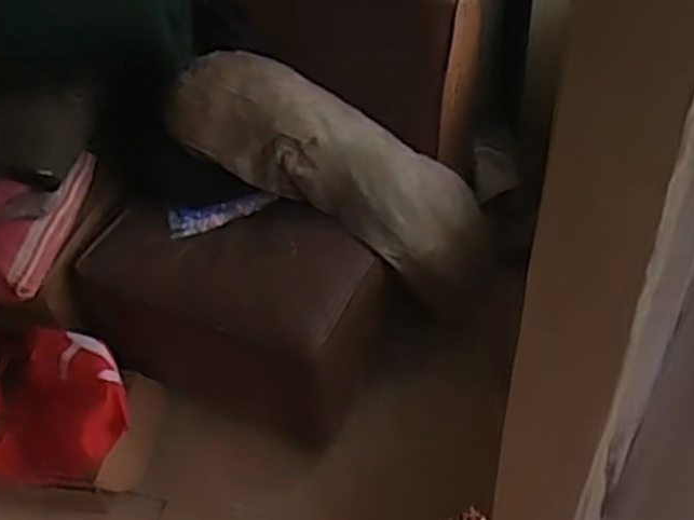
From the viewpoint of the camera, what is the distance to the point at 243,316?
1516 mm

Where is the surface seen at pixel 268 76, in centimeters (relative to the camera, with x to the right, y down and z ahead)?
(-14.3, -33.4, 149.8)

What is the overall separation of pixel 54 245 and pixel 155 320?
0.789 feet

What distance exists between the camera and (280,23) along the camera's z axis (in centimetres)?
172.3

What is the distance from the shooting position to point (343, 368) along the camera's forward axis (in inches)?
60.09

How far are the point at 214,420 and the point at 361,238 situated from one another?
17.72 inches

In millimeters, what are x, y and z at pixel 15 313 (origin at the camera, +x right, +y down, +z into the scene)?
(-634, 102, 1579)

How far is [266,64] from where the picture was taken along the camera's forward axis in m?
1.515

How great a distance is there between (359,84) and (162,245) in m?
0.516

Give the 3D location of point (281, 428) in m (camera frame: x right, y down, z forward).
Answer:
(-0.124, 0.317, 1.548)

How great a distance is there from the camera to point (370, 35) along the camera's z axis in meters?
1.651

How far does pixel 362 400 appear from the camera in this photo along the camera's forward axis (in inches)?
60.89

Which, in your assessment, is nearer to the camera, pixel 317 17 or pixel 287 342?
pixel 287 342

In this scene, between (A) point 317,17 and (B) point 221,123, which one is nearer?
(B) point 221,123

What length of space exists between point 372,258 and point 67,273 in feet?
1.929

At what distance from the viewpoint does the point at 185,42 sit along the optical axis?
152.1 centimetres

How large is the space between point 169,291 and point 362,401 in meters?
0.417

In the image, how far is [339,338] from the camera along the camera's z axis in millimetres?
1516

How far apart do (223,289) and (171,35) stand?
0.480 m

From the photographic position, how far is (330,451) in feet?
5.045
